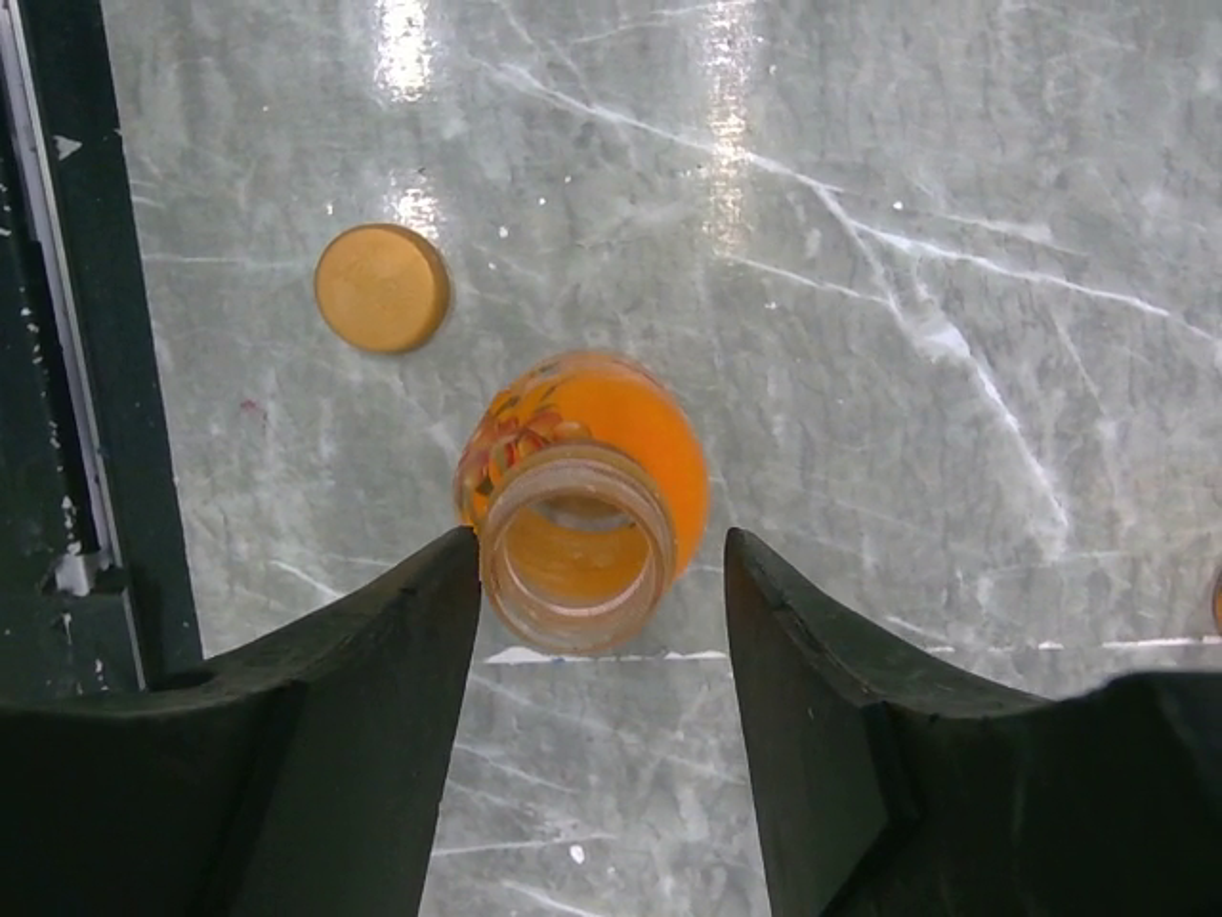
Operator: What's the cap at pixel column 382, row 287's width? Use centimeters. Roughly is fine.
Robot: A grasp on the cap at pixel column 382, row 287 requires a jaw opening of about 4 cm.
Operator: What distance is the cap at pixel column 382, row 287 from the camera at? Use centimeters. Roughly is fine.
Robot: Measured from the camera, the cap at pixel column 382, row 287 is 23 cm away.
